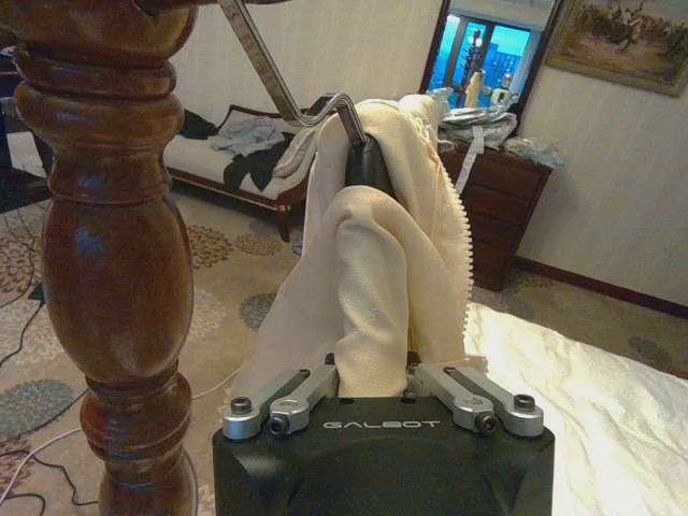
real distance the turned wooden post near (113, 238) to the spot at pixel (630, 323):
3.46 meters.
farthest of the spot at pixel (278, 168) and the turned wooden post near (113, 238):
The spot at pixel (278, 168).
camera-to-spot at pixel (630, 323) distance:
2.93 meters.
